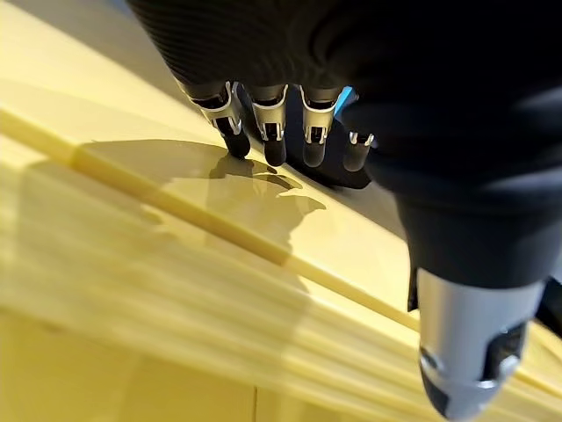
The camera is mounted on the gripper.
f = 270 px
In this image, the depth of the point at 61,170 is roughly 8.0cm.
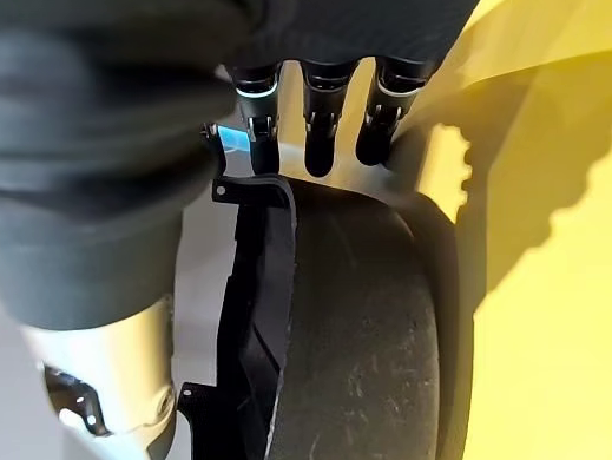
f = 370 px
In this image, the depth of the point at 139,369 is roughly 7.9cm.
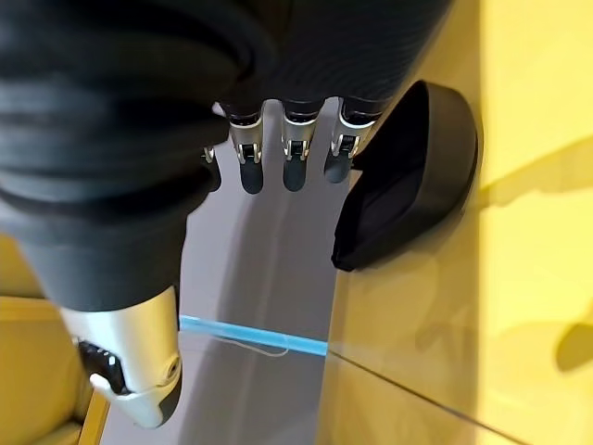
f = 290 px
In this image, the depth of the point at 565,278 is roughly 14.9cm.
